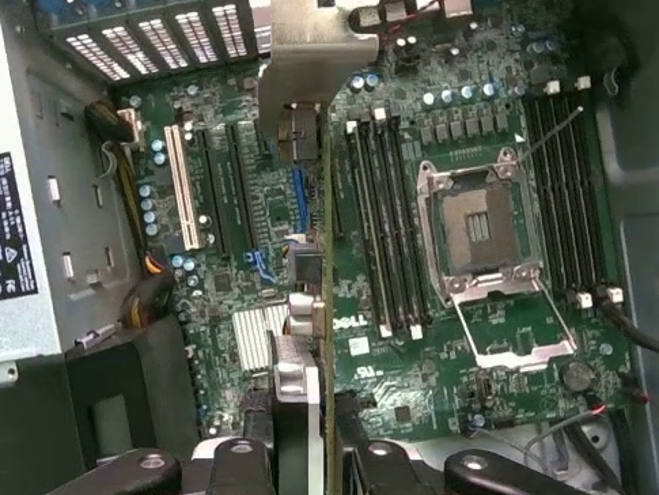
Query: teleop here, will the CPU socket at (474, 210) fit between the pads at 150 millimeters open?
Result: yep
Query: Tell me how far into the scene the motherboard sits, measured from the camera. Answer in millimeters. Roughly is fine.
Result: 377
Query: please estimate depth for the CPU socket at (474, 210)
Answer in millimeters. Roughly is fine.
Result: 376
